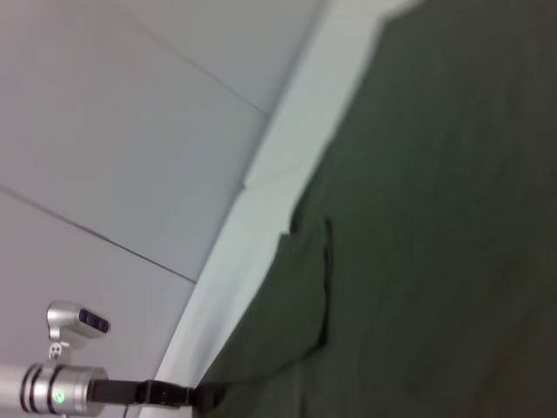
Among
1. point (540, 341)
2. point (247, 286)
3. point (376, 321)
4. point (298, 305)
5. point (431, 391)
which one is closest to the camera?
point (540, 341)

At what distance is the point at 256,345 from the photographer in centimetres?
64.2

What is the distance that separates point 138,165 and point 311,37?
1.699 feet

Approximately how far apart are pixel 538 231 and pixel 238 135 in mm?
789

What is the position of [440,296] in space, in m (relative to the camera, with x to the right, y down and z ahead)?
(0.123, 0.067, 0.416)

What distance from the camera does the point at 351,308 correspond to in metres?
0.51

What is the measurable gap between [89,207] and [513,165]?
713mm

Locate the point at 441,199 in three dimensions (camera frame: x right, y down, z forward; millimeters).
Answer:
(139, -9, 468)

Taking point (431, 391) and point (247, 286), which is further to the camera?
point (247, 286)

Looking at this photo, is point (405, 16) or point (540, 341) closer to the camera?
point (540, 341)

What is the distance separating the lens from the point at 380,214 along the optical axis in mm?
557

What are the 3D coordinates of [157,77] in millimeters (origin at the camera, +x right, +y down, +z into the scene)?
(-240, -253, 1012)

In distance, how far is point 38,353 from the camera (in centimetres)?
84.5

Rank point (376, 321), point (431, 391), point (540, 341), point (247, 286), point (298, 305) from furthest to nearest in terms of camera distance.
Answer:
1. point (247, 286)
2. point (298, 305)
3. point (376, 321)
4. point (431, 391)
5. point (540, 341)

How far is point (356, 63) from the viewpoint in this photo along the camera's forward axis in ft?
2.90

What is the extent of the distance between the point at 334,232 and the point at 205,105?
54.3cm

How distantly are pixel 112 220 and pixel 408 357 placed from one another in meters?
0.66

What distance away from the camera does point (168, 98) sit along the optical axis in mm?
1017

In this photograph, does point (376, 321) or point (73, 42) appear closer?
point (376, 321)

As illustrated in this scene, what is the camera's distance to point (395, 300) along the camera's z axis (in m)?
0.46

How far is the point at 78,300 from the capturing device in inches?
34.82

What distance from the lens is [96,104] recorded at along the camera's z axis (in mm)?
943

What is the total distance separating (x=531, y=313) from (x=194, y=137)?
2.624ft
